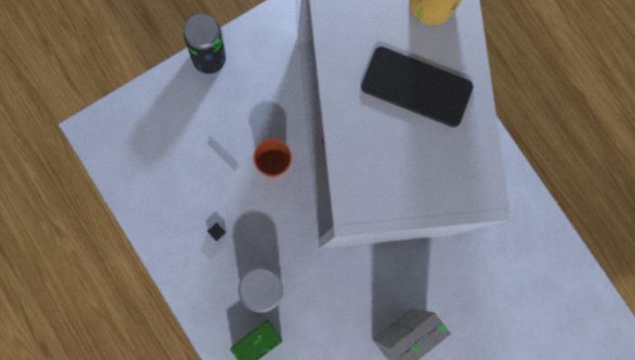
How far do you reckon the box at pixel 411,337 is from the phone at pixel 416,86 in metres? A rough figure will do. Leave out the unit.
0.4
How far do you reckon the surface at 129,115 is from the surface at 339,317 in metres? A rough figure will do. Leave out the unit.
0.5
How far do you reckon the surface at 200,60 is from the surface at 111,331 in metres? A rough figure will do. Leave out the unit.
1.1
